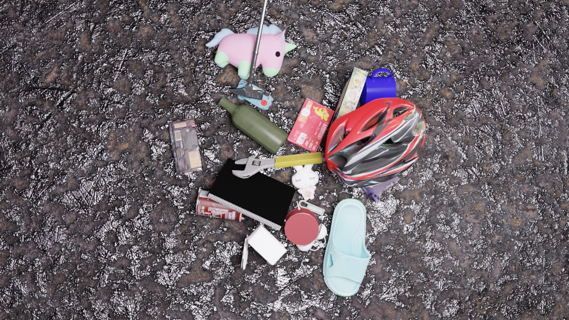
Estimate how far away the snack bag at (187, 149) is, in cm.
112.7
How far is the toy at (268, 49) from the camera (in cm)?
112.6
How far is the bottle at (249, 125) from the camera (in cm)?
112.1
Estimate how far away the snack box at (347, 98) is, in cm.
111.0
